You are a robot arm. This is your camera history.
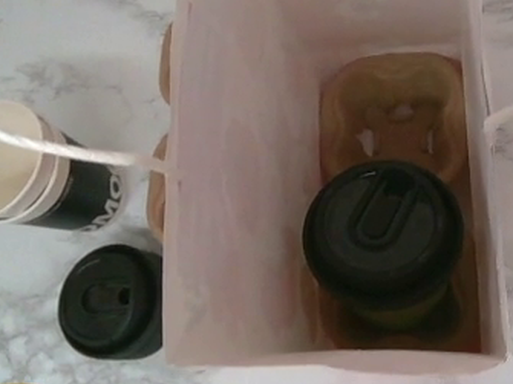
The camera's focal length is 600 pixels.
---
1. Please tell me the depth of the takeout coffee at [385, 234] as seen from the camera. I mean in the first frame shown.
32.0 cm.
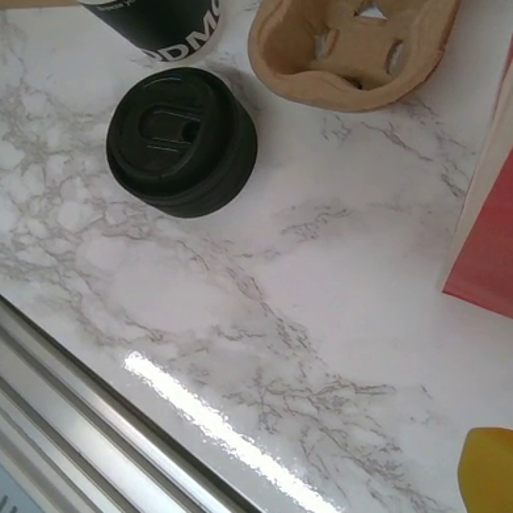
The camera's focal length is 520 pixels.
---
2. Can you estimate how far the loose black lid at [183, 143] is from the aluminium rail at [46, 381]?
19.8 cm.
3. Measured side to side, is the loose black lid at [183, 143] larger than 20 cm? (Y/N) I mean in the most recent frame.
N.
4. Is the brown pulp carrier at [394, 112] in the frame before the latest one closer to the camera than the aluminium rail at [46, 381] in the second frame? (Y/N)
N.
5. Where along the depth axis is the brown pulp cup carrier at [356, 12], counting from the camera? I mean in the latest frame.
31.8 cm.
